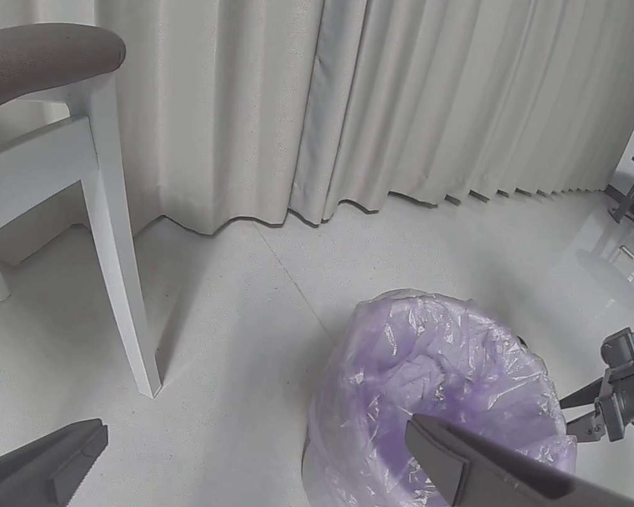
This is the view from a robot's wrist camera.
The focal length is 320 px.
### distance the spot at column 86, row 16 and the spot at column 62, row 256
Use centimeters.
Somewhere around 47.4 centimeters.

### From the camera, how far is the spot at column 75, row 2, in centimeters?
Roughly 32.2 centimeters.

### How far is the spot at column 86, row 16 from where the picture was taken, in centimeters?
About 33.3 centimeters.

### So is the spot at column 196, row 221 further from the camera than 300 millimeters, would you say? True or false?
true

